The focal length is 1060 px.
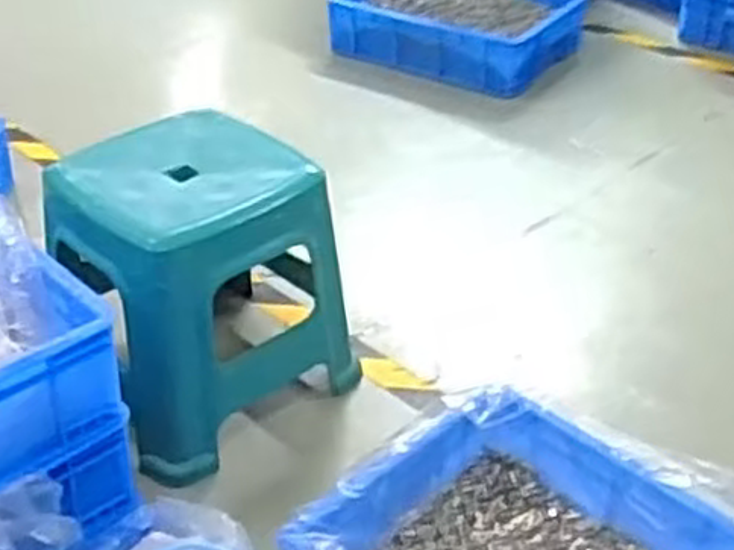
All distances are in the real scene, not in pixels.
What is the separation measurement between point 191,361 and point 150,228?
0.139 metres

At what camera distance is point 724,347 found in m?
1.303

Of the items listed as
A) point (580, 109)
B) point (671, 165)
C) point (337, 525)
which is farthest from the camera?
point (580, 109)

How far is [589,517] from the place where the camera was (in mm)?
1032

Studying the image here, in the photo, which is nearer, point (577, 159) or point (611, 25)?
point (577, 159)

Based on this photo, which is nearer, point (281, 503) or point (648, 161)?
point (281, 503)

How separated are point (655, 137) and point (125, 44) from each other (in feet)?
4.827

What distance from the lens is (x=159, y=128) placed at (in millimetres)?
1215

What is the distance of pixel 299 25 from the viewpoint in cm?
269.4

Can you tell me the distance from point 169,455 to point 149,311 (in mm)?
170

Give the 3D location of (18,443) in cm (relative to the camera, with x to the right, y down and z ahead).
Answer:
(-27.5, 13.3, 82.7)

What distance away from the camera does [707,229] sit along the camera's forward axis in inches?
57.67

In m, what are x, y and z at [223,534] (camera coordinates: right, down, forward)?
(-0.118, 0.213, 0.868)

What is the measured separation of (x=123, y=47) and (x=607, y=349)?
178.1 centimetres

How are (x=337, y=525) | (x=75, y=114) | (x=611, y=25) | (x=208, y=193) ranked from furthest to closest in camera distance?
(x=75, y=114), (x=611, y=25), (x=208, y=193), (x=337, y=525)

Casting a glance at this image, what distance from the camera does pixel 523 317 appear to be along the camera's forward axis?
136.4 cm

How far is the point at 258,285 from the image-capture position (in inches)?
54.01

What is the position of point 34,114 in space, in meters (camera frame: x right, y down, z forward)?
(-0.843, -0.407, 2.646)

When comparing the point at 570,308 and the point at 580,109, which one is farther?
the point at 580,109

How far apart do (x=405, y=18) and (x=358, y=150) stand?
1.113ft

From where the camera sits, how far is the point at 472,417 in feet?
3.418

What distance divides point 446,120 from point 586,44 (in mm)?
390

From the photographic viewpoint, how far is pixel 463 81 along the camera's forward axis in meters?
1.938
